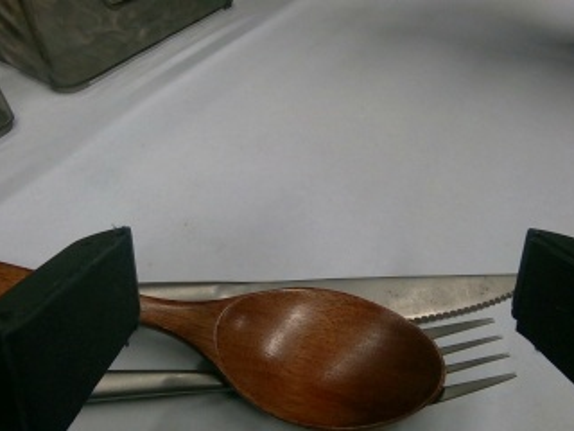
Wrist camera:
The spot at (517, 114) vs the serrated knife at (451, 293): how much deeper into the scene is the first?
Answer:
~3.6 inches.
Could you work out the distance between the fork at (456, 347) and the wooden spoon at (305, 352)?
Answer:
~2.2 inches.
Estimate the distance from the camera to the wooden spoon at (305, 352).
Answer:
~4.5 inches.
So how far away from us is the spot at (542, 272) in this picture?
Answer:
~2.9 inches.
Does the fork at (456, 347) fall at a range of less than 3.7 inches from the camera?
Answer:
Nope.
